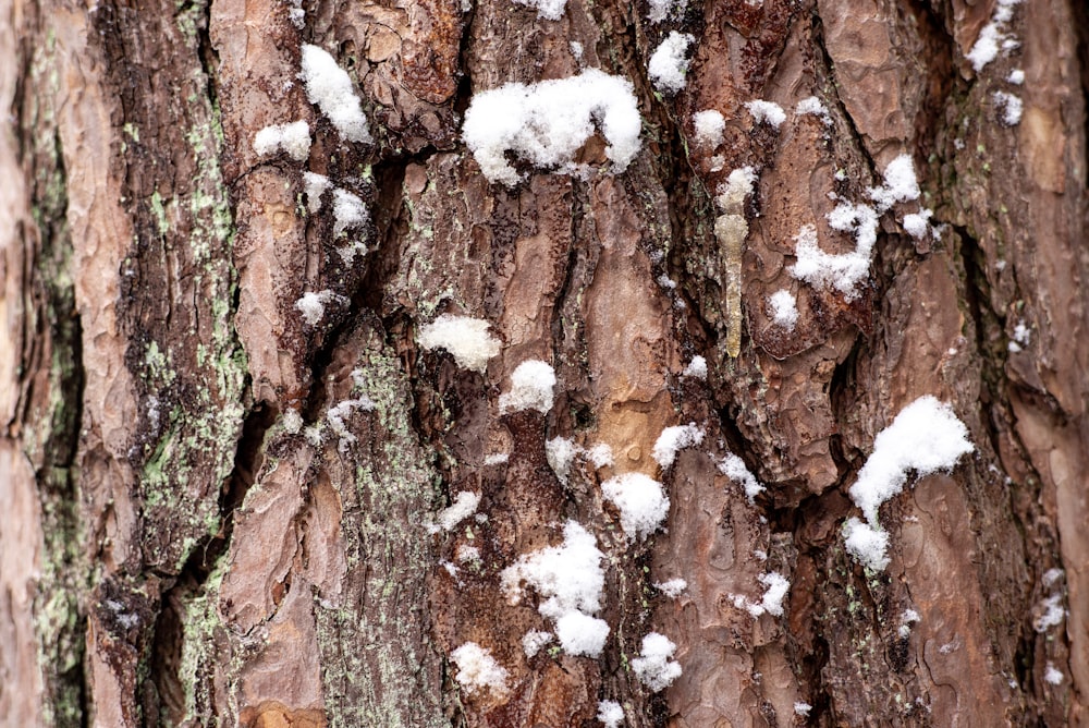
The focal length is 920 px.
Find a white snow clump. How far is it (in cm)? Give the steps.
Pixel: (551, 123)
Endpoints: (462, 134), (638, 110)
Apparent size = sqrt((638 - 462)**2 + (134 - 110)**2) = 178 px
True size ~ 5.0 cm
Depth = focal length * true size / apparent size = 920 * 5.0 / 178 = 25.8 cm
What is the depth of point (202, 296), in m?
0.268
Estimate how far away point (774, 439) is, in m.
0.261
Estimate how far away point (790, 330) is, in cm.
26.0
